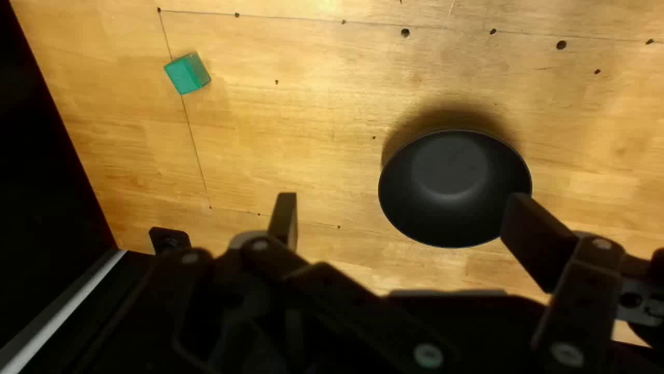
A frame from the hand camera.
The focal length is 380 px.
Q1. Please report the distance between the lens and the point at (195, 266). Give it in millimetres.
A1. 102 mm

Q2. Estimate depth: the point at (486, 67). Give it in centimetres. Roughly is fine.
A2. 42 cm

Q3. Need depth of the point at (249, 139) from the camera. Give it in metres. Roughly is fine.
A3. 0.54 m

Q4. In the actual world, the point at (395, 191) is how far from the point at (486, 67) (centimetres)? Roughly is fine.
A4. 18 cm

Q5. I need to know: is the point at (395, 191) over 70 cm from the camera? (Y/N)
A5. N

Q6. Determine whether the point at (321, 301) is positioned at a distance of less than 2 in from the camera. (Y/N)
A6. N

